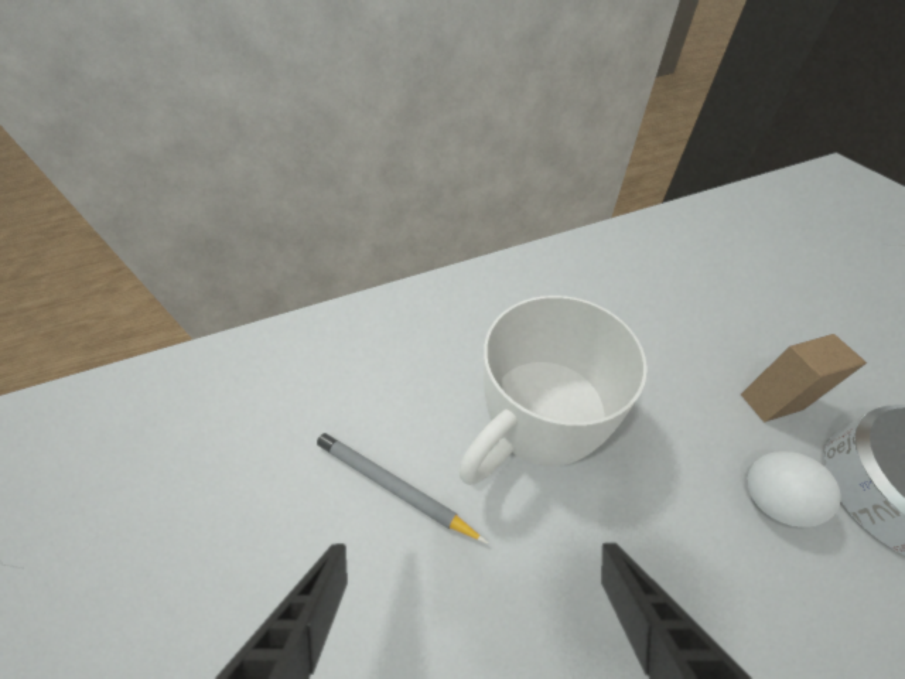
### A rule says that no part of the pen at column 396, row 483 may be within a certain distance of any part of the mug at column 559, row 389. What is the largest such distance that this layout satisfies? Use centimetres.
2 centimetres.

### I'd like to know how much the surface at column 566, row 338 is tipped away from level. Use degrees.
86 degrees.

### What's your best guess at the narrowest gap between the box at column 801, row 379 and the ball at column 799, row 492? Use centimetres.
3 centimetres.

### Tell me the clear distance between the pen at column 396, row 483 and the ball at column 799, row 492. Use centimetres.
15 centimetres.

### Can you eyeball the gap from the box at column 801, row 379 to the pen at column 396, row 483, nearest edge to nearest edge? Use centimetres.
20 centimetres.

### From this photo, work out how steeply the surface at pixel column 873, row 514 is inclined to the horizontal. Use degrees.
90 degrees.

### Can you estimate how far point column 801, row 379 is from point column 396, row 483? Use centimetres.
25 centimetres.

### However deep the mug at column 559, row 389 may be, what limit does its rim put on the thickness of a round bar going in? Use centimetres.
9 centimetres.

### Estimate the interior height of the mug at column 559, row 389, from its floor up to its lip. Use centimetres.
6 centimetres.

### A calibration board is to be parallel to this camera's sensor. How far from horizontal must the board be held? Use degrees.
38 degrees.

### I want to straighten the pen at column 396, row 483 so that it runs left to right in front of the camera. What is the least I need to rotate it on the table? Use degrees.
31 degrees.

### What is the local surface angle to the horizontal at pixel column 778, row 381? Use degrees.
90 degrees.

